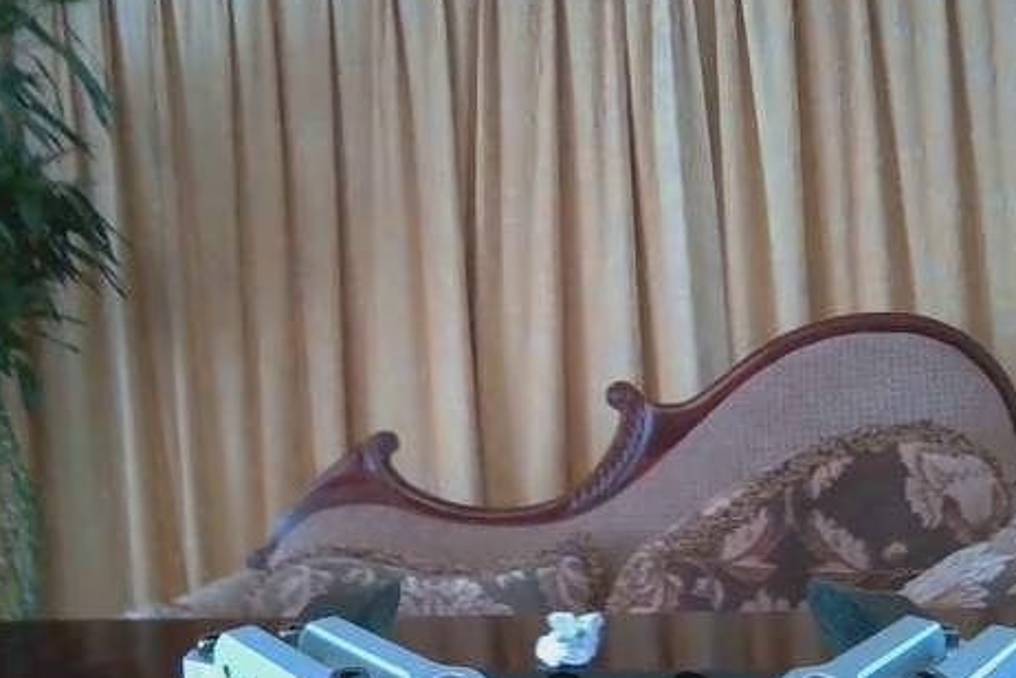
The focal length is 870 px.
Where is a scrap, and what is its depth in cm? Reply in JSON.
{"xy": [568, 639], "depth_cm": 56.2}
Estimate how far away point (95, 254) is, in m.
2.21
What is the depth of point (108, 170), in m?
2.63
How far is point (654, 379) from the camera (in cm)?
236.4
